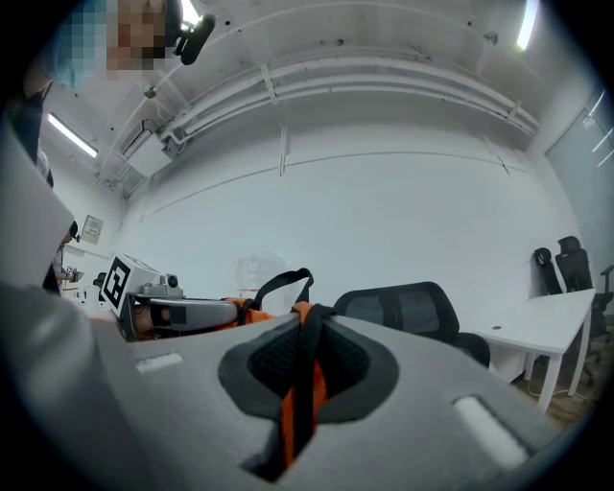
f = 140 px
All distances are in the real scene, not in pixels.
direct distance pixel (233, 138)–pixel (216, 261) = 157.1 centimetres
farther item, pixel (266, 149) vs pixel (216, 261) = pixel (266, 149)
camera range gap pixel (310, 184) over pixel (215, 322) = 93.8 centimetres
measured depth of pixel (318, 238) = 92.0 centimetres
viewer distance to pixel (288, 209) = 103.2 centimetres
range to pixel (233, 138) = 150.2 centimetres
